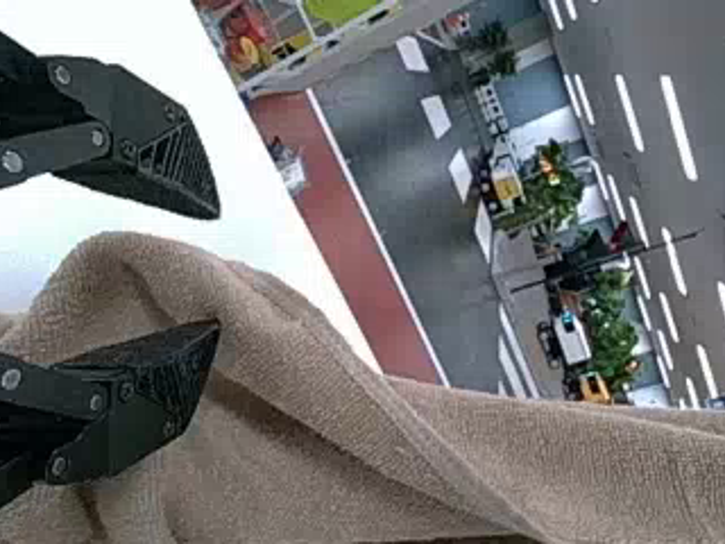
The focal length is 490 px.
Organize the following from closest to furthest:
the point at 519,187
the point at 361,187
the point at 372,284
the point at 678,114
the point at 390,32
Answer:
the point at 390,32 < the point at 372,284 < the point at 361,187 < the point at 678,114 < the point at 519,187

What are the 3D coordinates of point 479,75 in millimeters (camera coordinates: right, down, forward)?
(2533, -4240, 10429)

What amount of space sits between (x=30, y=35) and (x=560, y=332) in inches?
331.59

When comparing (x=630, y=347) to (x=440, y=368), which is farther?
(x=630, y=347)

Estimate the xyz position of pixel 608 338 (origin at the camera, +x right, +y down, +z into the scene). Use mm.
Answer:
(4798, 1304, 9276)

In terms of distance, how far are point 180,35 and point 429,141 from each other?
559.4 centimetres

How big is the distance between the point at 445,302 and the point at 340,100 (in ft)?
5.860

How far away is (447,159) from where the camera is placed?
652.2 centimetres

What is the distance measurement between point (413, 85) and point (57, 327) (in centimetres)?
638.8

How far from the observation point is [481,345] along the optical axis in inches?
183.88

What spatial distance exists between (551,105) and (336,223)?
901.9 centimetres

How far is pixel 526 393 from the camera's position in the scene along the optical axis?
5983 mm

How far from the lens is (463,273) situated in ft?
16.658

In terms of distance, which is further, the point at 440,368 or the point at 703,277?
the point at 703,277

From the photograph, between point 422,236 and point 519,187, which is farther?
point 519,187

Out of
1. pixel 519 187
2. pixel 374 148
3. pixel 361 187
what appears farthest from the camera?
pixel 519 187

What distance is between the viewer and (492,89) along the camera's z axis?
10.304 meters

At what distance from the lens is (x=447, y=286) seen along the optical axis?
4325 mm

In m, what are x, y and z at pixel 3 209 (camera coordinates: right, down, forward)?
(-0.185, -0.032, 0.262)

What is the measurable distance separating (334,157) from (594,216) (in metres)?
8.468

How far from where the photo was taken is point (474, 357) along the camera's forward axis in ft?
14.076

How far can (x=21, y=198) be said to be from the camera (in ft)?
0.893

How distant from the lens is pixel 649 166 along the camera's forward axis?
7354 millimetres
